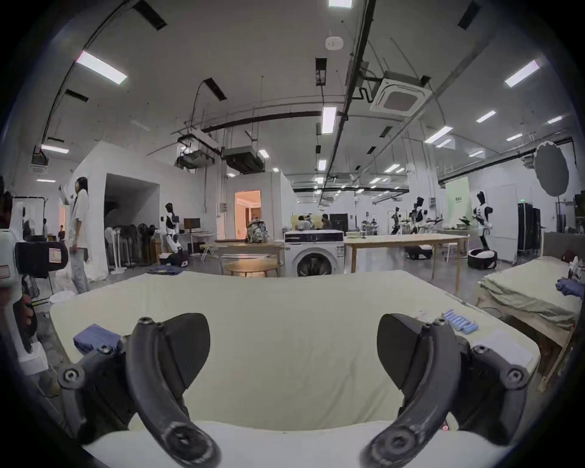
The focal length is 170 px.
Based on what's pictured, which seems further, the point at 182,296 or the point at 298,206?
the point at 298,206

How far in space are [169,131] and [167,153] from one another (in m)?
1.010

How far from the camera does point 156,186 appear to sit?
4.185 m

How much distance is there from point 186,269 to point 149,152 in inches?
244.38

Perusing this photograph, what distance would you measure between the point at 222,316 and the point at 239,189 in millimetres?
6822

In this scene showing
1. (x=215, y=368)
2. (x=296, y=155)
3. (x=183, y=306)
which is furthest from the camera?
(x=296, y=155)

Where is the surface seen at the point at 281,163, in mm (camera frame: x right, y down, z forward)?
(-564, -3797, 8805)

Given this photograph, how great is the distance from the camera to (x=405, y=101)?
7.215 feet

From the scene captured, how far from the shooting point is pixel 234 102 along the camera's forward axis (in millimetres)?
4673

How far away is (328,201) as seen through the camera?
8576mm

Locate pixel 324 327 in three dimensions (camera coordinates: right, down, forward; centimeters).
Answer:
(11.2, 33.0, 54.9)

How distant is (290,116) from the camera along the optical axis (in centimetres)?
375.4

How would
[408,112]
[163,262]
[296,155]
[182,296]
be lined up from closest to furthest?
[182,296] < [408,112] < [163,262] < [296,155]

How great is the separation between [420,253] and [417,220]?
0.847m

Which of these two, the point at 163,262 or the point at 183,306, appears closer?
the point at 183,306

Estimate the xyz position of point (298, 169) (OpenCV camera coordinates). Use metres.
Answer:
(0.335, -3.479, 8.868)

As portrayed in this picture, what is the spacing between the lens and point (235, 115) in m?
5.191

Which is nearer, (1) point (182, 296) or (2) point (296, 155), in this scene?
(1) point (182, 296)

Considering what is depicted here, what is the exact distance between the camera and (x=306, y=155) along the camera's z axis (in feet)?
28.202

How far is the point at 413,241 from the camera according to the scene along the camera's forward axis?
60.72 inches

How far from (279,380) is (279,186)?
22.225ft

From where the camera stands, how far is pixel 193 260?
4.669 m

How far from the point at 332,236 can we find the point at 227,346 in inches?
54.45
